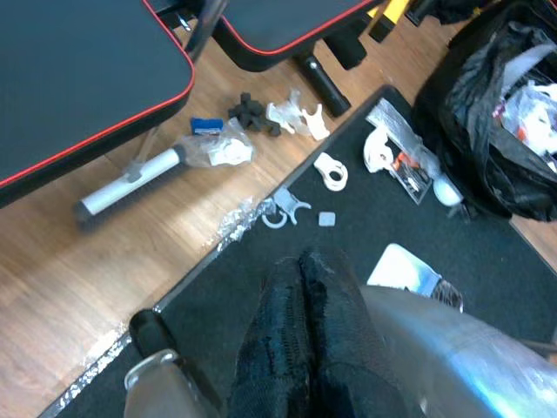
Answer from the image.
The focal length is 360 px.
the full black rubbish bag further than 500 mm from cam
Answer in JSON.

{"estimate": true}

Which one is more in the foreground, pixel <315, 292> or pixel <162, 35>? Answer in JSON.

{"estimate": "pixel <315, 292>"}

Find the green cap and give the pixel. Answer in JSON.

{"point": null}

How far into the scene is pixel <529, 51>, counting from the camera (millimeters)? Answer in JSON.

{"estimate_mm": 805}

